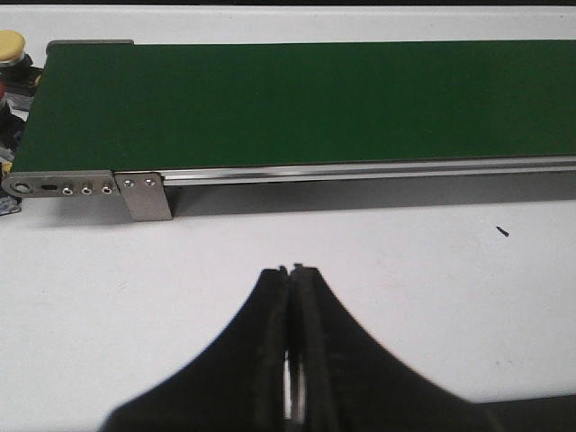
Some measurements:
what is distance of the spot at (355, 373) to the camera
A: 14.8 centimetres
B: 7.0 centimetres
C: 10.2 centimetres
B
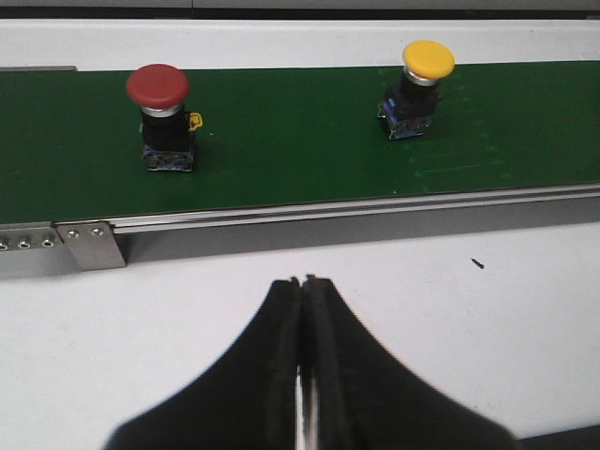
what is distance of the spot at (130, 297) to the camera
A: 261.8 centimetres
B: 134.9 centimetres
C: 35.8 centimetres
D: 69.5 centimetres
C
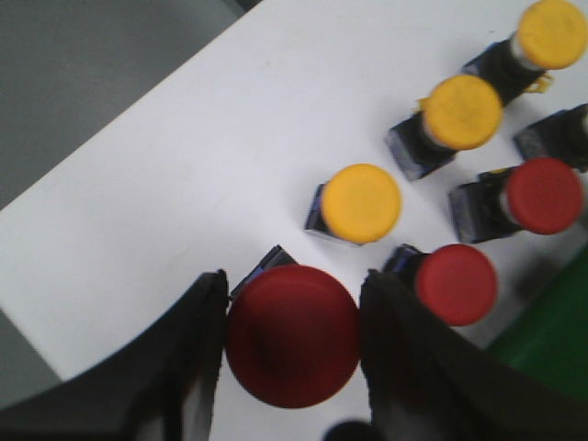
what is distance of the spot at (100, 251) to the camera
A: 27.2 centimetres
B: 59.2 centimetres
A
